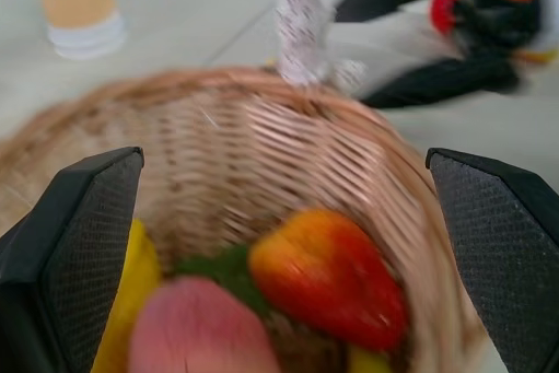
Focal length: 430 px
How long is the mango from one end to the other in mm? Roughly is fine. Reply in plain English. Around 67 millimetres, longest side.
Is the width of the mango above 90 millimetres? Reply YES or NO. NO
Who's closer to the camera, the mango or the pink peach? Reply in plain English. The pink peach is closer.
